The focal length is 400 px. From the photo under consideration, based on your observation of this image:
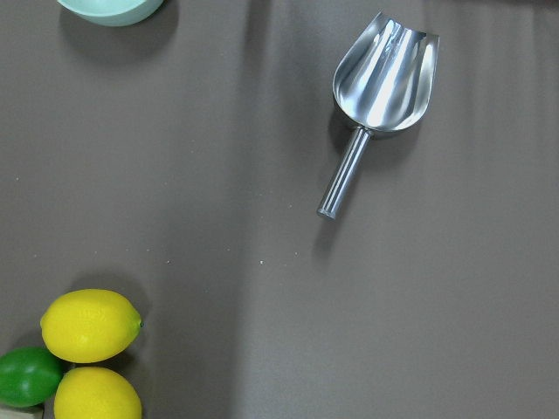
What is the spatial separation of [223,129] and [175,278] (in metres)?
0.17

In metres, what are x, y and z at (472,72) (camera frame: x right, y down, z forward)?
(0.208, -0.148, 0.438)

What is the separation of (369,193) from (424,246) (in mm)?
78

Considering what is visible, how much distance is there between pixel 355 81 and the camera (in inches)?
16.14

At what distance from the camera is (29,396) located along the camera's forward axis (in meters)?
0.37

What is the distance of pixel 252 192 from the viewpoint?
42.8cm

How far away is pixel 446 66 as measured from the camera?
17.29 inches

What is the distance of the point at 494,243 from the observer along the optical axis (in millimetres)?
416

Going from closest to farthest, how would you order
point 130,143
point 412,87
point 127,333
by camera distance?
point 127,333 < point 412,87 < point 130,143

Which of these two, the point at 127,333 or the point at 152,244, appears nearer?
the point at 127,333

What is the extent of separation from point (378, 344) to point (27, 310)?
36.4cm

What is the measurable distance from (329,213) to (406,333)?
15.4 centimetres

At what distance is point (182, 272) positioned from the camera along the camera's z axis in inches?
16.54

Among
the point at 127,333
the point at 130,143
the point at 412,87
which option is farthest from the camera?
the point at 130,143

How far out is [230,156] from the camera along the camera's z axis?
0.43 meters

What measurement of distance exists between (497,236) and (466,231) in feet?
0.10

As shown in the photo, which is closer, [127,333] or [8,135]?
[127,333]

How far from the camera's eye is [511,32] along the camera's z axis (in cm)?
44.3

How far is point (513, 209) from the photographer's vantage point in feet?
1.38

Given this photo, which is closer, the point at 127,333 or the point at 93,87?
the point at 127,333

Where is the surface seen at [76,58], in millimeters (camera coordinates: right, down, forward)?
(-228, -167, 451)

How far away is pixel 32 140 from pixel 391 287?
41.6 centimetres

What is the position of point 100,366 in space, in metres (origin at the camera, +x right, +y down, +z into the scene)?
(-0.182, 0.160, 0.409)
